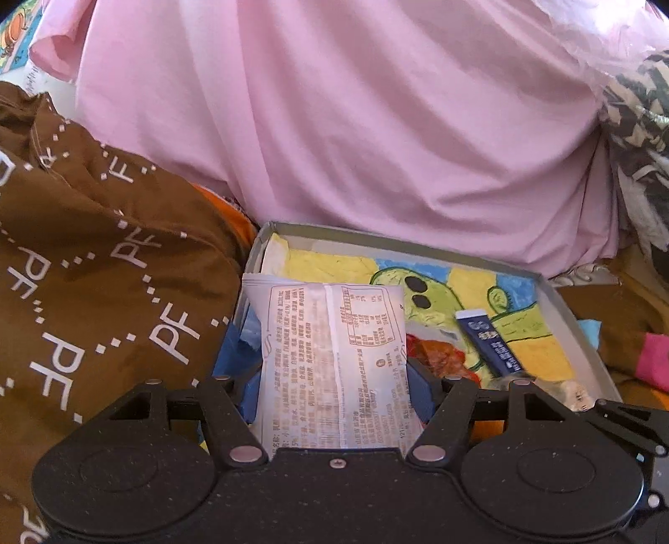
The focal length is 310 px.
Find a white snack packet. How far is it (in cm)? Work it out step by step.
Position in the image: (334, 360)
Edge pixels: (262, 367), (406, 359)
Span in the image = sqrt((406 - 262)^2 + (367 - 359)^2) = 144 px
Physical span: about 6.6 cm
Distance = focal length * physical span / span in the image = 310 * 6.6 / 144 = 14.2 cm
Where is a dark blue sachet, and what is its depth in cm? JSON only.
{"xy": [489, 344], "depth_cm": 26.6}
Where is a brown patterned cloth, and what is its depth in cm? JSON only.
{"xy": [105, 293], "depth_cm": 13.7}
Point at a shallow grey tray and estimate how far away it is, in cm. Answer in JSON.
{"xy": [562, 316], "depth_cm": 30.6}
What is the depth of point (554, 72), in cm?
29.7
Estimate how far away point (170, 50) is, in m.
0.211
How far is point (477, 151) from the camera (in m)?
0.325
